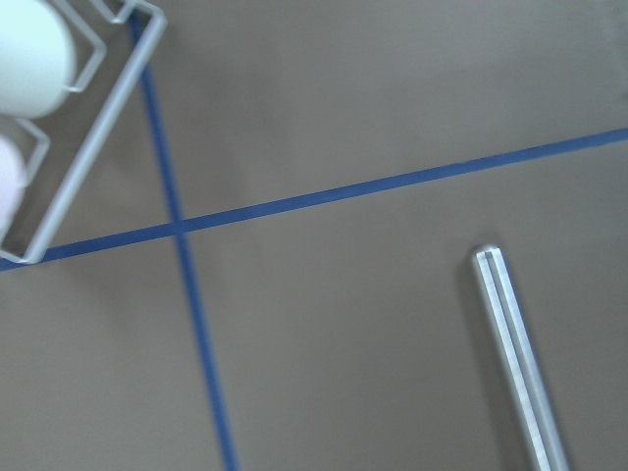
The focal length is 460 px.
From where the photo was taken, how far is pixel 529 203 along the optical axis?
0.36 meters

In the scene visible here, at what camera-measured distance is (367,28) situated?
0.37 meters

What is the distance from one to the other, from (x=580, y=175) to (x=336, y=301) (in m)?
0.22

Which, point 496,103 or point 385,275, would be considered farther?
point 496,103

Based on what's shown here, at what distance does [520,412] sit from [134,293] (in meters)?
0.30

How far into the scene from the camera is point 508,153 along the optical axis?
36.6cm

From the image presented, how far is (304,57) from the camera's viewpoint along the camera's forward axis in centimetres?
36.7

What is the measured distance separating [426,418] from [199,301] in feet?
0.62

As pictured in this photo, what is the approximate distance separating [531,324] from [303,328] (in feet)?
0.57

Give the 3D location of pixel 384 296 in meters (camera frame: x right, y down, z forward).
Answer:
(0.053, 0.044, 0.346)

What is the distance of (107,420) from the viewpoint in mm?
324

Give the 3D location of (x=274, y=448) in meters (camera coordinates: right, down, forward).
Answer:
(-0.029, 0.151, 0.328)

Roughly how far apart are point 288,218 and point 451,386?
0.574ft

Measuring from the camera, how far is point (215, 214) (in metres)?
0.35

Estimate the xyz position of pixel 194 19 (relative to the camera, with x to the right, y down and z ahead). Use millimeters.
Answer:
(-96, -176, 366)

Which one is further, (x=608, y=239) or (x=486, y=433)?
(x=608, y=239)

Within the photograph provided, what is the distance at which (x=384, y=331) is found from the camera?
0.34 meters

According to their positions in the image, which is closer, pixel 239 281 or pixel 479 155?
pixel 239 281

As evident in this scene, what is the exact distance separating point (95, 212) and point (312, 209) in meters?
0.16

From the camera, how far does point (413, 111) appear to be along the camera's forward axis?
0.37 metres

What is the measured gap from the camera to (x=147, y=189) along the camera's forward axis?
1.137 ft
